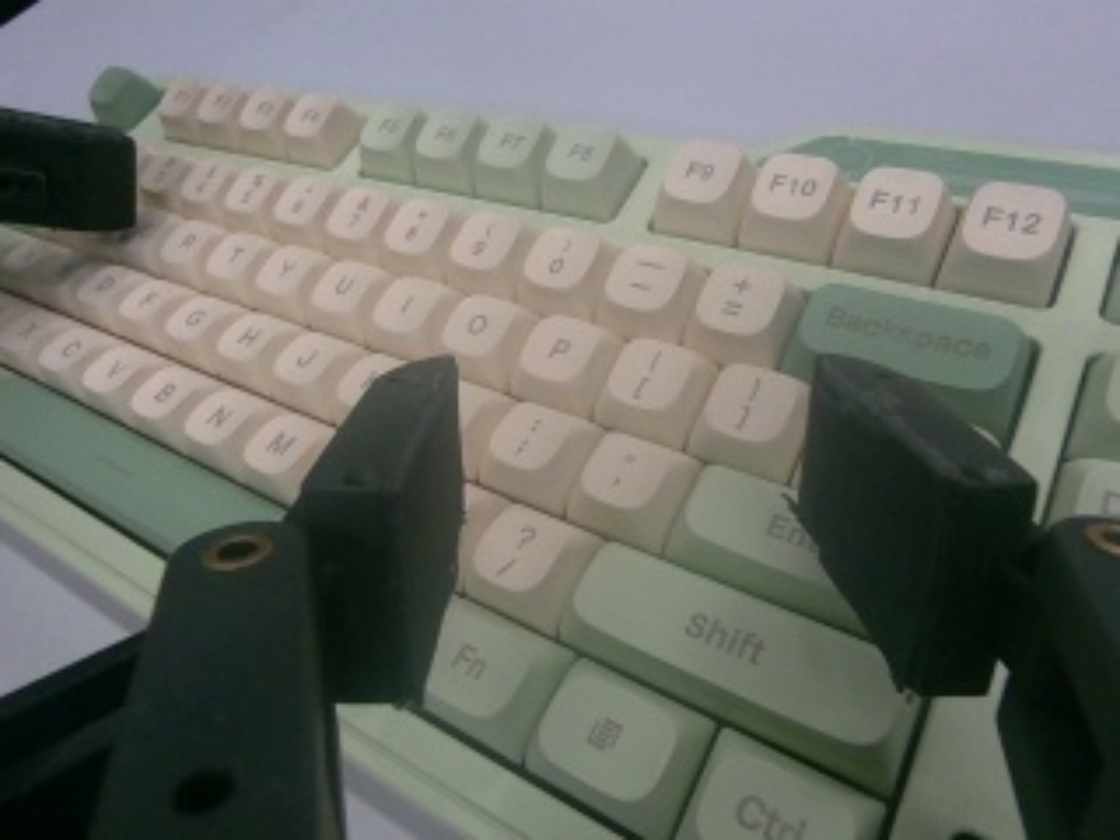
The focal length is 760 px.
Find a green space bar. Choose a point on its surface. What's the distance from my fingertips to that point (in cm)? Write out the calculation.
Where the fingertips would meet: pixel (639, 464), depth ≈ 11.2 cm
Green space bar: pixel (145, 488), depth ≈ 15.1 cm
Ahead = object depth - fingertip depth = 15.1 - 11.2 = 3.9 cm
Right of the fingertips ≈ -9.5 cm
Down from the fingertips ≈ 0.7 cm
Total distance = √(ahead² + right² + down²) = √(3.9² + (-9.5)² + 0.7²) = 10.3 cm
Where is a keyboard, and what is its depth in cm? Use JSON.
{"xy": [113, 376], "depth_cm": 17.0}
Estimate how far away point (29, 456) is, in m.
0.167
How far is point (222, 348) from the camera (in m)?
0.166
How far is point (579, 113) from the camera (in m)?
0.244
